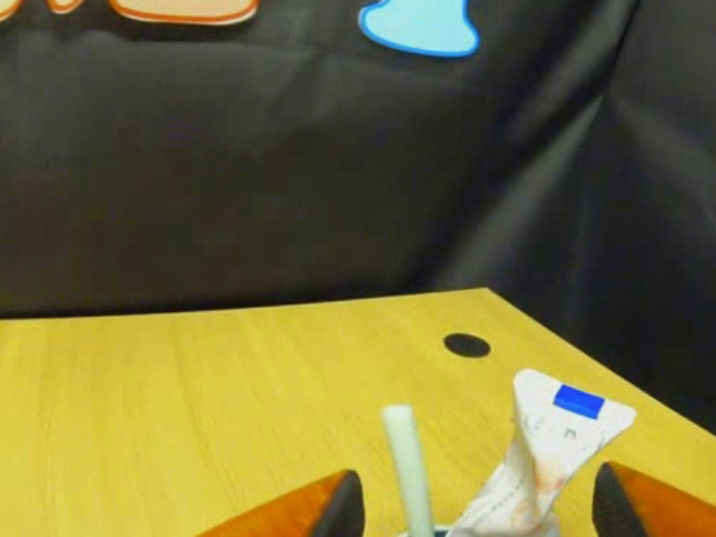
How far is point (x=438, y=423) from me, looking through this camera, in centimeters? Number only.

45.3

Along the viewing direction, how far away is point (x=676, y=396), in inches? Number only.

27.6

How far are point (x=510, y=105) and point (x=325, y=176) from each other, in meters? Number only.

0.292

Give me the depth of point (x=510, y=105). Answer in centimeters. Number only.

63.4

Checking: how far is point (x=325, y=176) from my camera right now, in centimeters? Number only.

56.5

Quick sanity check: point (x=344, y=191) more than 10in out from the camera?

Yes

